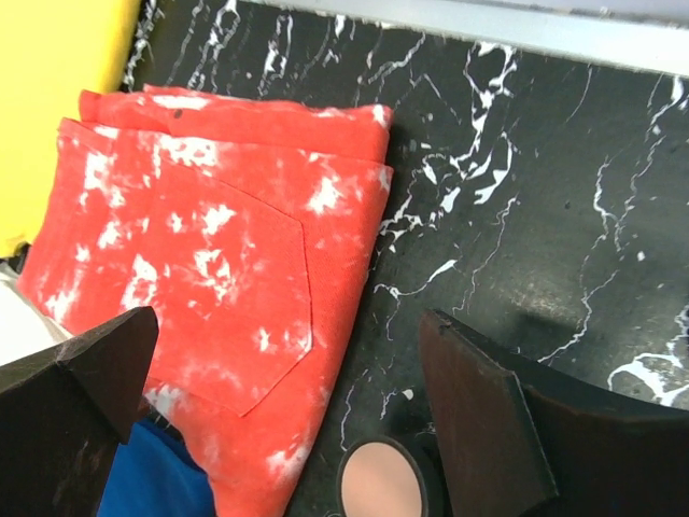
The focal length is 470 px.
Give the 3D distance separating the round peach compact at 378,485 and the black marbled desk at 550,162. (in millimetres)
Around 179mm.
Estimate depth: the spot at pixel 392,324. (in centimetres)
Roughly 27.3cm from the viewpoint.
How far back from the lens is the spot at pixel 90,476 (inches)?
About 3.9in from the camera.
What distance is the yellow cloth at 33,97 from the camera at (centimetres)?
It's roughly 43.1cm from the lens.
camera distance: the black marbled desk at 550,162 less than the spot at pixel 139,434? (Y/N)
Y
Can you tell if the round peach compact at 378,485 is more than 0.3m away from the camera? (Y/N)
N
